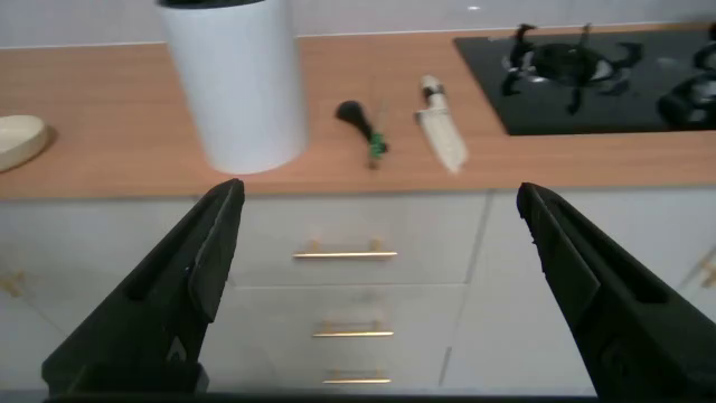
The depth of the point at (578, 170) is 45.6 cm.
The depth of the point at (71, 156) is 49.6 cm.
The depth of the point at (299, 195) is 46.7 cm.
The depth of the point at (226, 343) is 76.4 cm.
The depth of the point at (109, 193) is 44.6 cm.
